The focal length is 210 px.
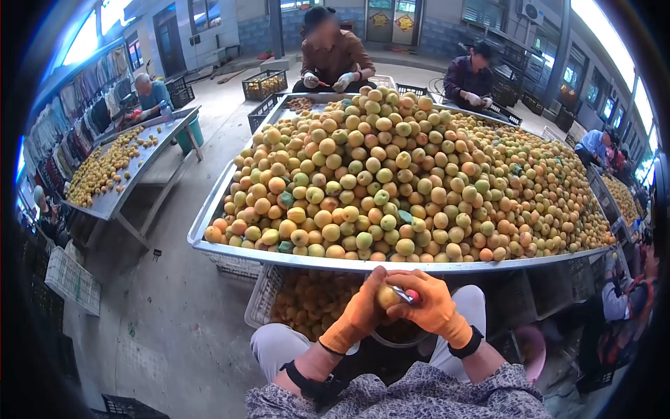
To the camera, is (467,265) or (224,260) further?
(224,260)

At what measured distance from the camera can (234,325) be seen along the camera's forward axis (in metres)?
0.750

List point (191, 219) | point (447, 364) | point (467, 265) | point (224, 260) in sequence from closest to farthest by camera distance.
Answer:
point (447, 364)
point (467, 265)
point (224, 260)
point (191, 219)

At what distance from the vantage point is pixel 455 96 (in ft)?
3.927

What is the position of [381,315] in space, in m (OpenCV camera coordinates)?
(0.062, 0.171, 0.312)

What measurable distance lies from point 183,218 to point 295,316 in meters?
1.131

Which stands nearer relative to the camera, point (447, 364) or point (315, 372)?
point (315, 372)

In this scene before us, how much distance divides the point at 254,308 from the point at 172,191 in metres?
1.215

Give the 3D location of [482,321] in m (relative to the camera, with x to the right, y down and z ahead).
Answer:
(0.345, 0.280, 0.393)

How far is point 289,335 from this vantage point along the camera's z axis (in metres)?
0.354

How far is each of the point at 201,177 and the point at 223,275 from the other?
2.603 ft

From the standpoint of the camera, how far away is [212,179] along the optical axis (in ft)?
4.216

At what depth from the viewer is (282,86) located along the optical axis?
210.9cm

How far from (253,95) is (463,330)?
2.477 m

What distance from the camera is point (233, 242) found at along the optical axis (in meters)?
0.531

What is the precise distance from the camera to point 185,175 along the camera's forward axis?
4.041ft

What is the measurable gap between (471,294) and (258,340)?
499 mm

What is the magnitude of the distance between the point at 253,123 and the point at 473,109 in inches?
62.34

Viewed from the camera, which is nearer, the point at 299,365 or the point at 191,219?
the point at 299,365

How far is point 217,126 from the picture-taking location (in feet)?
5.620

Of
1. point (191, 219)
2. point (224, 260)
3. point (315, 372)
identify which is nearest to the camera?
point (315, 372)

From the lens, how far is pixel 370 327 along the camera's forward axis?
0.303 meters

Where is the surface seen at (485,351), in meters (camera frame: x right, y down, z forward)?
(0.241, 0.240, 0.240)
